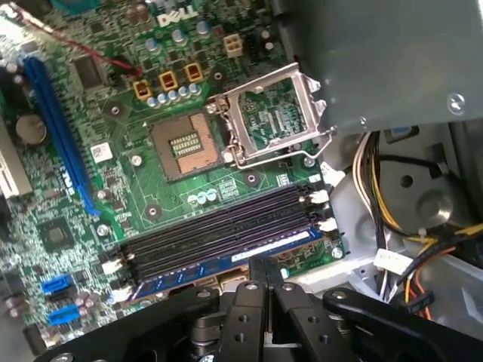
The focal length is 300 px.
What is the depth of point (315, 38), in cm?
17.1
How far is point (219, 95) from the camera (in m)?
0.201
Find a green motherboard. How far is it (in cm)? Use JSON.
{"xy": [149, 145], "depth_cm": 21.0}
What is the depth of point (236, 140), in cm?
20.4
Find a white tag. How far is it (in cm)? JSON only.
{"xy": [389, 260], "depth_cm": 20.3}
